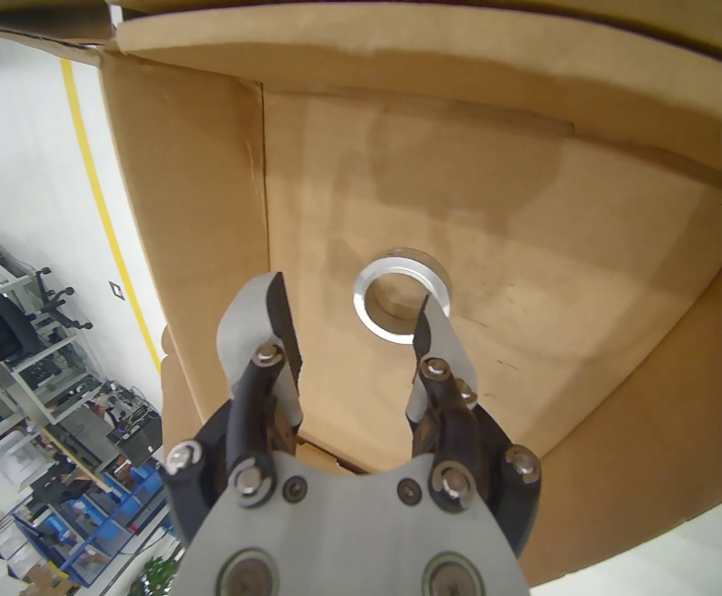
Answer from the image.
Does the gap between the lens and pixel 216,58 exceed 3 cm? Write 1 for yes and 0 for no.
1
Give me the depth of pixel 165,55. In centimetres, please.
7.4 cm.
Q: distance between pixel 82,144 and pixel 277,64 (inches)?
73.4 in.
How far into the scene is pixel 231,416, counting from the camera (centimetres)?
7.5 cm.
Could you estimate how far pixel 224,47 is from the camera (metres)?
0.062 m.
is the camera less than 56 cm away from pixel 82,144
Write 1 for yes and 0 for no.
0
